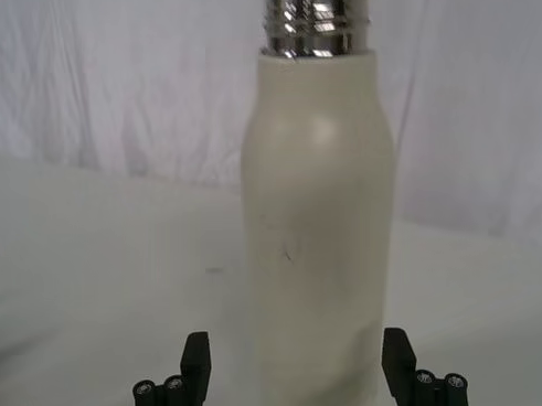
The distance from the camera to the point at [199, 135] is 632 mm.
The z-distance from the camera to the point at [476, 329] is 318 mm.
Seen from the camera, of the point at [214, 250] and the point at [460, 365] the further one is the point at [214, 250].
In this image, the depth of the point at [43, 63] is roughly 718 mm.
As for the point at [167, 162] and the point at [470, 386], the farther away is the point at [167, 162].
